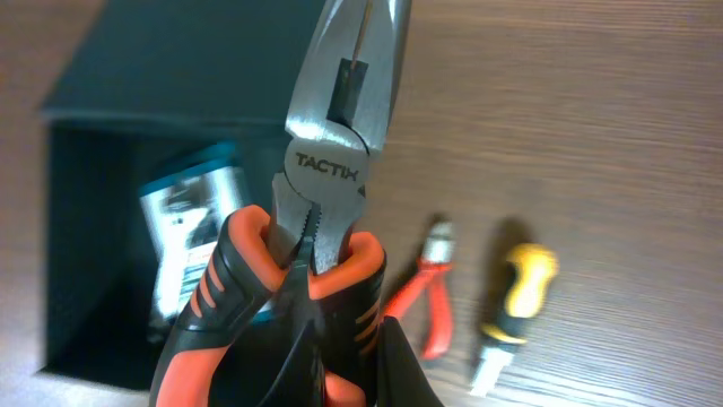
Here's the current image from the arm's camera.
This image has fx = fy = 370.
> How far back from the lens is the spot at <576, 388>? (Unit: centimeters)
26.2 cm.
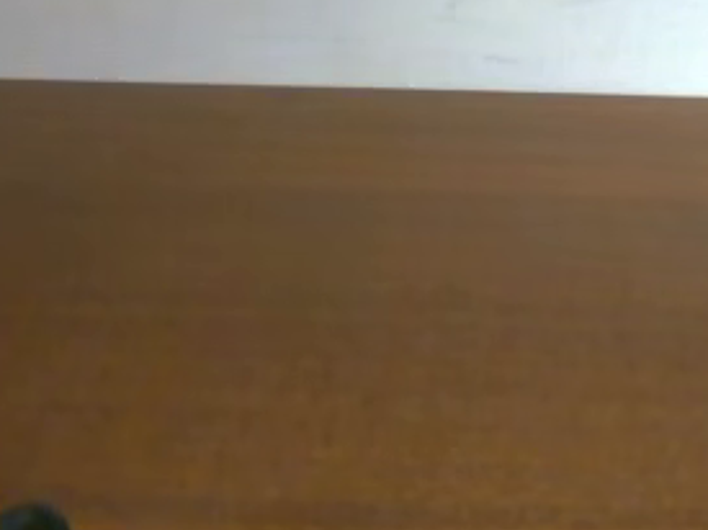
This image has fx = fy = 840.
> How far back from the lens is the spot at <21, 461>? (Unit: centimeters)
35.6 cm.
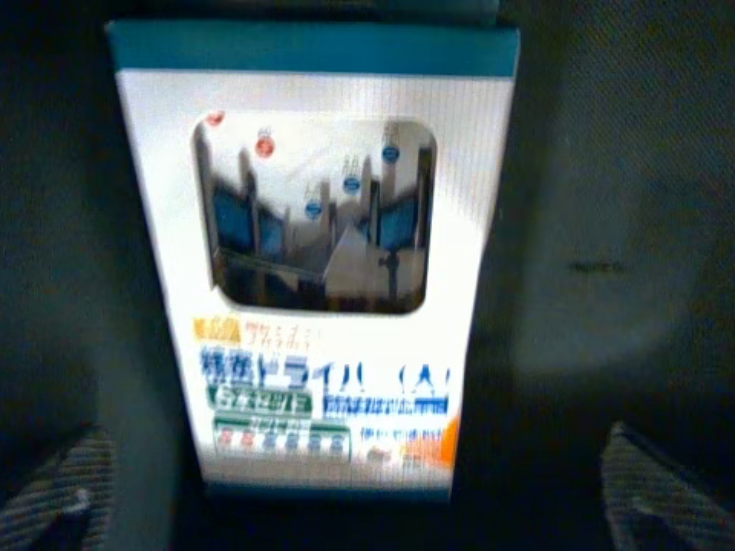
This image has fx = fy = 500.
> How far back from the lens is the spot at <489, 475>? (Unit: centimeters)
17.7 cm.
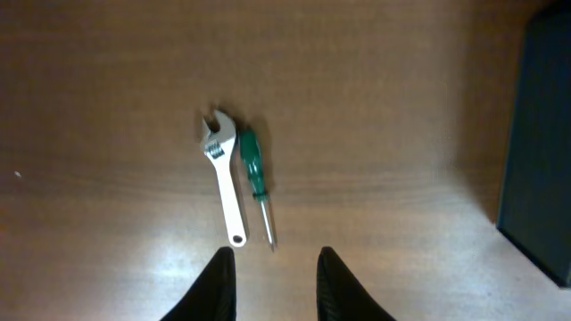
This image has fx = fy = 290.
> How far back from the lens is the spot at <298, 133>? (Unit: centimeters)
27.7 cm.
